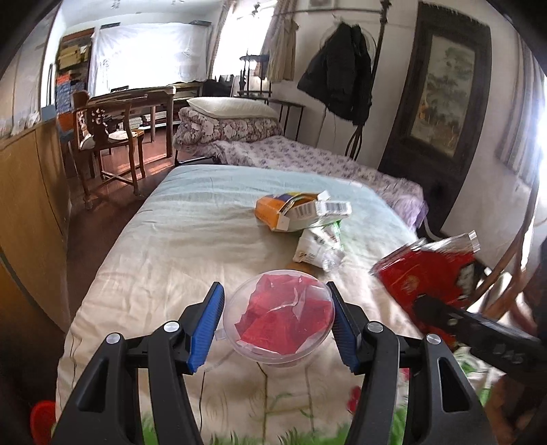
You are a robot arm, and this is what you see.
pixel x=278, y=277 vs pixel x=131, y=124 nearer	Pixel x=278, y=277.
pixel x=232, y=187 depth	0.364 m.
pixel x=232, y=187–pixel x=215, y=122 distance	1.153 m.
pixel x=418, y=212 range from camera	0.683 m.
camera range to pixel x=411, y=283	0.144 m.
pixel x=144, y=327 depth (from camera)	0.142 m.
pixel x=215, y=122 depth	1.247 m.
